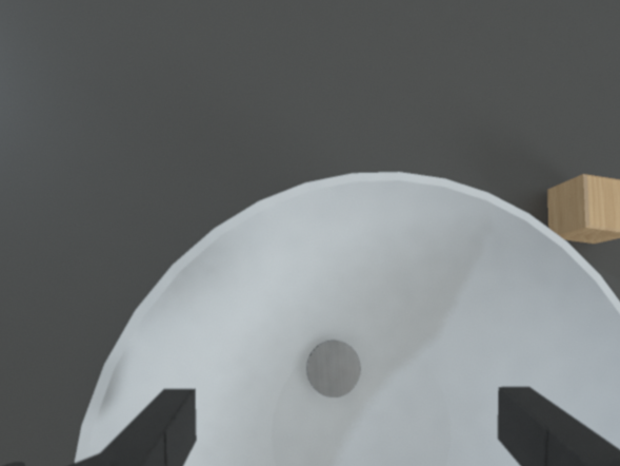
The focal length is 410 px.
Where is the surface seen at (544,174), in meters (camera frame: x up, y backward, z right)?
(0.031, -0.217, 0.124)

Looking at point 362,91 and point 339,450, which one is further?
point 362,91

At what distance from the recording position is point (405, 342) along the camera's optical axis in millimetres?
183

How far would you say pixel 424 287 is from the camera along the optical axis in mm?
179

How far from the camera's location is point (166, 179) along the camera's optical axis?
0.613 ft

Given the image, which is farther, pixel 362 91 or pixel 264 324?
pixel 362 91

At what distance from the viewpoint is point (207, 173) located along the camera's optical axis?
0.190 m

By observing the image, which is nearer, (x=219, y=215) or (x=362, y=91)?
(x=219, y=215)

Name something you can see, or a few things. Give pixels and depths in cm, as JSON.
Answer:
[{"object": "coin", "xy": [333, 368], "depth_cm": 17.4}, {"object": "bowl", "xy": [413, 325], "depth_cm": 18.4}, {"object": "cube", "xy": [592, 209], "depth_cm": 18.7}]

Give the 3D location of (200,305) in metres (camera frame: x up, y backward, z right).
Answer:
(-0.025, -0.145, -0.039)

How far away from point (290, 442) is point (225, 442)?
0.026 meters

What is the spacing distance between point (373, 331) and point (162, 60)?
6.33 inches

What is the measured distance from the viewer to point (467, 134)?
21.5 cm

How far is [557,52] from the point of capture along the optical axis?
234 mm

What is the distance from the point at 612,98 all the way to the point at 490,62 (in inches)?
2.95

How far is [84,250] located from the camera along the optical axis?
176 millimetres

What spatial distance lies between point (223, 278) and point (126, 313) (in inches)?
2.18

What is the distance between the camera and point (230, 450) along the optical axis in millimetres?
160
